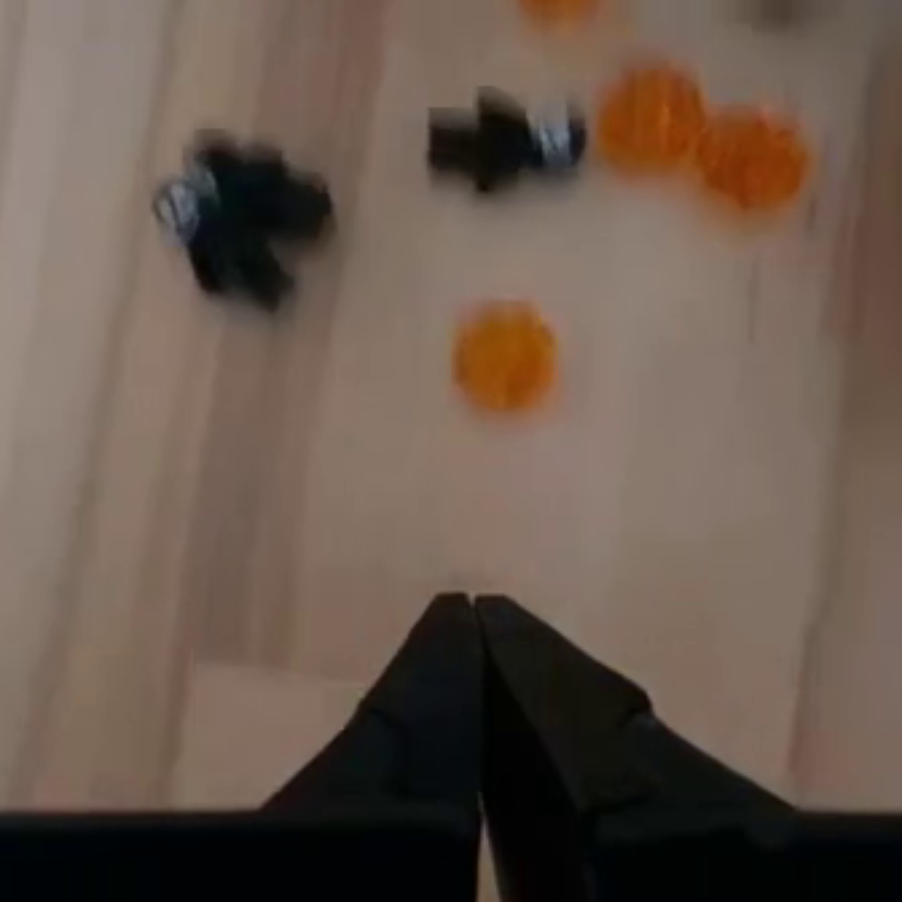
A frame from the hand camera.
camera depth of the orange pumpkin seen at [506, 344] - 19.5 centimeters.
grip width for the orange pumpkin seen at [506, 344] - 2.2 centimeters.
